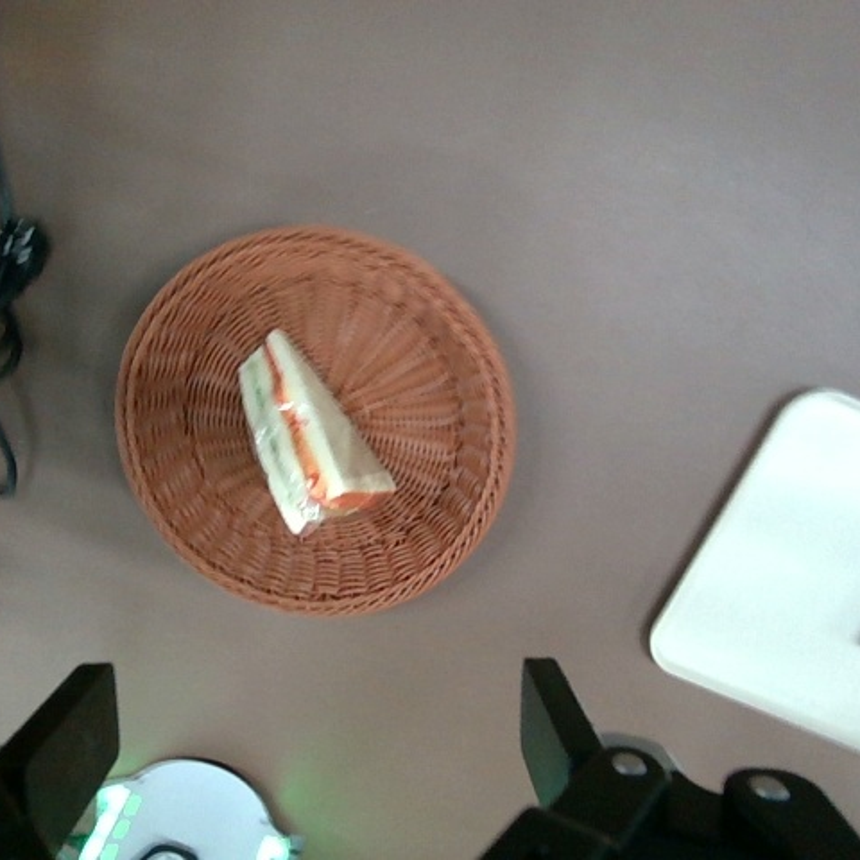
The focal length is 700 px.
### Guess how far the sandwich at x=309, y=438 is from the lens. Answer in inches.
18.1

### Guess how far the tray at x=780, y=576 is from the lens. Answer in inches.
22.3

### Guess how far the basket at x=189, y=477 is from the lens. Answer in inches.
21.9

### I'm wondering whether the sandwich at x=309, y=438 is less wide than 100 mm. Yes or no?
yes

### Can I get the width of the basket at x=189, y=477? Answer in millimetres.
289

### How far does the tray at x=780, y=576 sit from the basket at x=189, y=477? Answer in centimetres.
48.7

